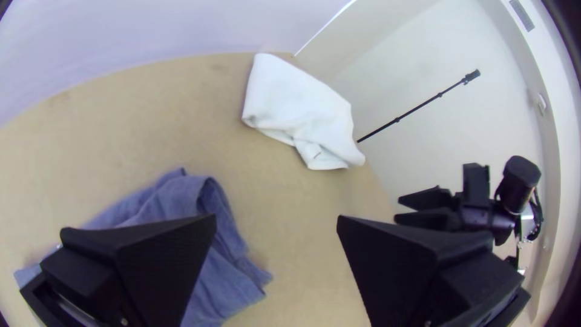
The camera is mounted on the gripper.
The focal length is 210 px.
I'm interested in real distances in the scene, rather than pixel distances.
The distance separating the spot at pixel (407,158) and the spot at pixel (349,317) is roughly 159.5 centimetres.
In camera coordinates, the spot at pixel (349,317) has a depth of 32.4 centimetres.
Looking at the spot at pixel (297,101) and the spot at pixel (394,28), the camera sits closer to the spot at pixel (297,101).
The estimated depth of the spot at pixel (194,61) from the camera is 35.0 centimetres.
